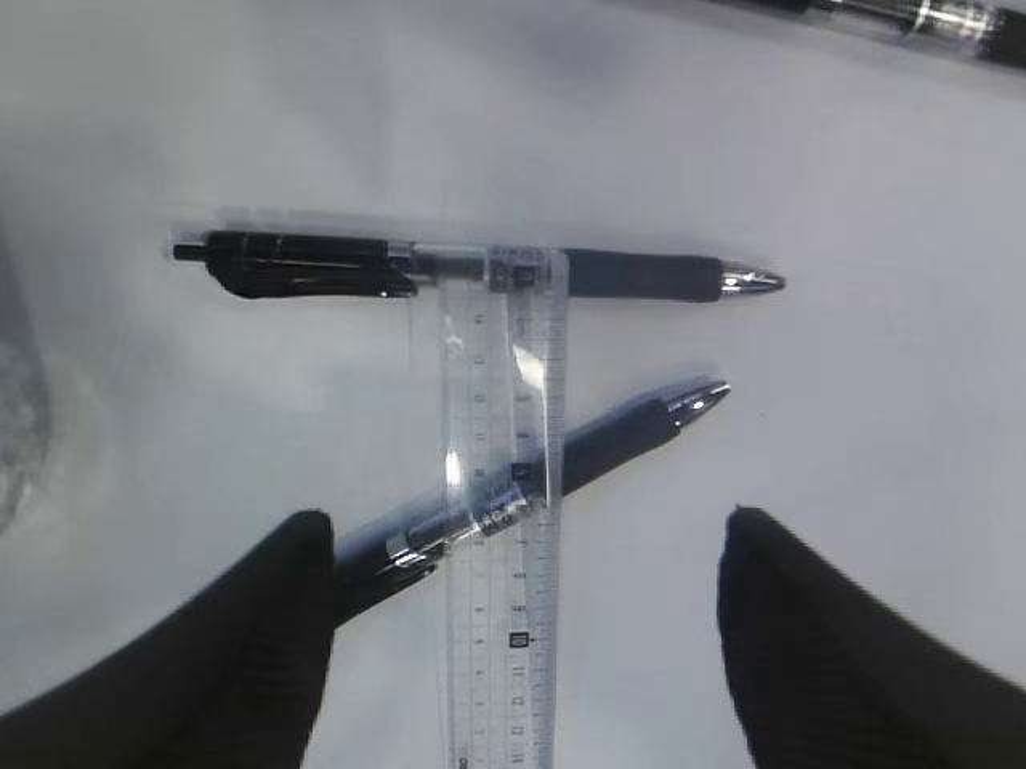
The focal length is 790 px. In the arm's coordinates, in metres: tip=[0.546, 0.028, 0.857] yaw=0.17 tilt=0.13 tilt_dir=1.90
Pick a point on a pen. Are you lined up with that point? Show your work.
Pen: at (258, 265)
Going straight down, the gripper lands at: (530, 402)
Error right in the image ~ -0.065 m
Error up in the image ~ 0.035 m
Image right, in the arm's axes = (cos(yaw), sin(yaw)) = (cos(0.17), sin(0.17)) = (0.986, 0.169)
Image up, in the arm's axes = (-sin(yaw), cos(yaw)) = (-0.169, 0.986)
Move = error right * image right + error up * image up = -0.065 * (0.986, 0.169) + 0.035 * (-0.169, 0.986) = (-0.070, 0.024) m
New position = tip + move = (0.546, 0.028) + (-0.070, 0.024) = (0.476, 0.052) m
Distance to move = sqrt((-0.070)**2 + 0.024**2) = 0.074 m
Lined up (within 0.02 m)? 0.074 >= 0.02, so no
